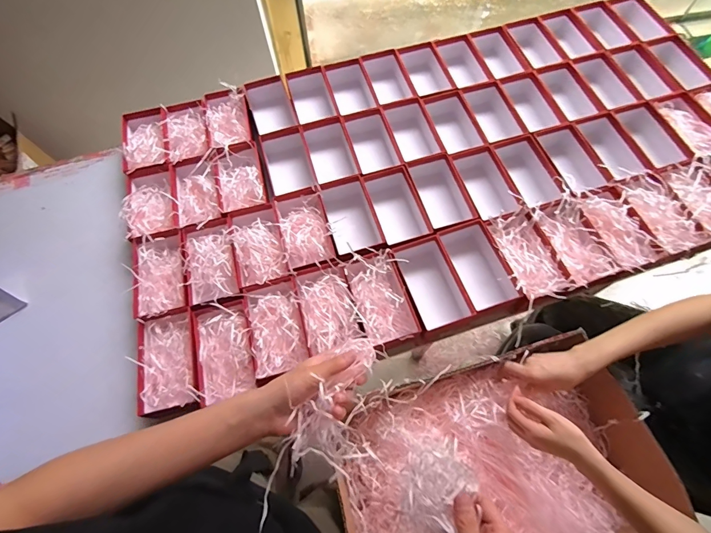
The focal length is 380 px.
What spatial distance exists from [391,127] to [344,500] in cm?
73.1

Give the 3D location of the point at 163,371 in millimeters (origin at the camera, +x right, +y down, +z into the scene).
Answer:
(-310, 169, 608)

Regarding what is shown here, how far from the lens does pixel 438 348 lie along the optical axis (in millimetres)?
1327

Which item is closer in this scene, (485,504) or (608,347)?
(485,504)

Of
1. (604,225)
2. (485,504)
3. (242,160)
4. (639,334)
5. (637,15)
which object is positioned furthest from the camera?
(637,15)

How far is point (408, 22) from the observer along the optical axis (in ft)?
6.37

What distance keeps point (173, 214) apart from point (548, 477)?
2.702 feet

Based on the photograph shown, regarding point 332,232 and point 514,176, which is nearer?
point 332,232

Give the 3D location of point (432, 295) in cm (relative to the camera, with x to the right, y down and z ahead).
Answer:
(14.0, 5.3, 68.6)

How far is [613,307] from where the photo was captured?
2.932 feet

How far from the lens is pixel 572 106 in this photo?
2.771 ft

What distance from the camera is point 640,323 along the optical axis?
0.59 metres

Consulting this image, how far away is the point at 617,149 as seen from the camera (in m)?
0.78

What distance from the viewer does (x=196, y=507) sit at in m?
0.34

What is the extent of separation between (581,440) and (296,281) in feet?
1.59

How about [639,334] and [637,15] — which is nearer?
[639,334]

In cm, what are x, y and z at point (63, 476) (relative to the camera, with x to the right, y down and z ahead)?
(-24.3, 17.5, 31.4)

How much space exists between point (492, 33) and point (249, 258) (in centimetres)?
78.3

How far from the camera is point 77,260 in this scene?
32.75 inches

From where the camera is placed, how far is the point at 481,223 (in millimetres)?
674

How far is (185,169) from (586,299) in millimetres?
985

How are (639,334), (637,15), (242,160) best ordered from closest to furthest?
(639,334) < (242,160) < (637,15)

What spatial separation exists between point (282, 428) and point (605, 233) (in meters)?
0.63
